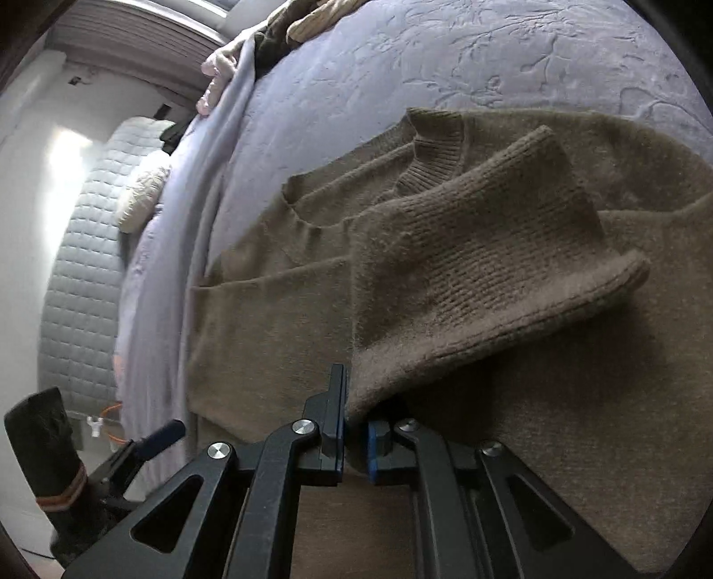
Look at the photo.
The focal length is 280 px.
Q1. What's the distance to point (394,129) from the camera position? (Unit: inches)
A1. 5.9 in

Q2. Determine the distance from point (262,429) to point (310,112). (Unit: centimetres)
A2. 29.3 cm

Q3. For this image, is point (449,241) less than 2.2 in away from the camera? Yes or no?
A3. no

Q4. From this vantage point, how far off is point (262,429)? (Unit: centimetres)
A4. 16.2 cm

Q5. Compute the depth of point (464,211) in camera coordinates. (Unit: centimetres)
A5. 10.4 cm

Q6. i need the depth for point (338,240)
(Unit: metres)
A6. 0.158 m

